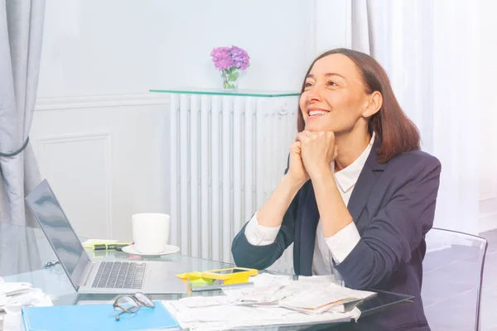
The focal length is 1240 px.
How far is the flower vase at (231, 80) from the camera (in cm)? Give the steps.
Opposite edges: (231, 67), (231, 90)
Actual size across the line of sight ≈ 8.8 cm
Size in pixels = 90 - 67 = 23 px
Distance from the camera = focal length × actual size / size in pixels = 1240 × 8.8 / 23 = 474.4 cm
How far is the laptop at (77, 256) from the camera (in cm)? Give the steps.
Opposite edges: (26, 196), (182, 293)
Actual size across the line of sight ≈ 40.7 cm
Size in pixels = √((182 - 26)² + (293 - 196)²) = 184 px
Distance from the camera = focal length × actual size / size in pixels = 1240 × 40.7 / 184 = 274.3 cm
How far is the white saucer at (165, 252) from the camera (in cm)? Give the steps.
Opposite edges: (121, 250), (179, 250)
Actual size across the line of sight ≈ 14.0 cm
Size in pixels = 179 - 121 = 58 px
Distance from the camera = focal length × actual size / size in pixels = 1240 × 14.0 / 58 = 299.3 cm
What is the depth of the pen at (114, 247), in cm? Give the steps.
Opposite edges: (93, 245), (128, 245)
Actual size across the line of sight ≈ 8.6 cm
Size in pixels = 128 - 93 = 35 px
Distance from the camera = focal length × actual size / size in pixels = 1240 × 8.6 / 35 = 304.7 cm
